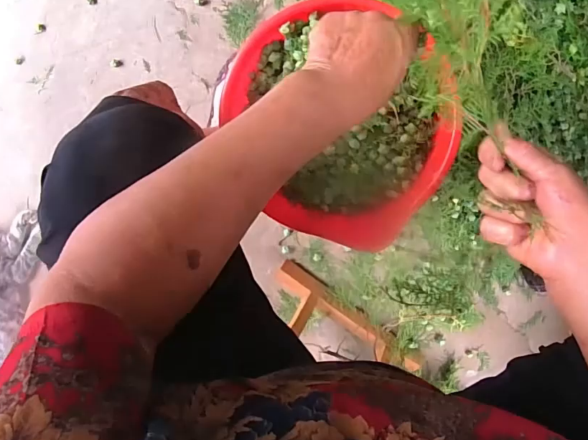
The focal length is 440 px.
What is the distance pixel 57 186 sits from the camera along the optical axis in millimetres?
288

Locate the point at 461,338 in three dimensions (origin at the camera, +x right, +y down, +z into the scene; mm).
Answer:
(317, 229, 784)

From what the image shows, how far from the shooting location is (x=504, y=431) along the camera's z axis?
8.79 inches

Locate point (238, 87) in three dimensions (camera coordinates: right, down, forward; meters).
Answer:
(-0.069, -0.155, 0.502)

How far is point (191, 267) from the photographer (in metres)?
0.25

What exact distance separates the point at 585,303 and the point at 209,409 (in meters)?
0.27

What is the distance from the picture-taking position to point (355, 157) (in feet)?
1.69

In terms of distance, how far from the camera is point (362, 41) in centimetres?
30.9

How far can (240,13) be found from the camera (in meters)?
0.71

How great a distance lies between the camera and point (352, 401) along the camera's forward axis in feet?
0.82

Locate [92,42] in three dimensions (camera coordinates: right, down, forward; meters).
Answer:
(-0.404, -0.339, 0.750)

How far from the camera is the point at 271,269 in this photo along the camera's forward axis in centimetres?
77.1

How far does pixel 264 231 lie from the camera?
30.22 inches

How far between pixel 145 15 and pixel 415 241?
2.128ft
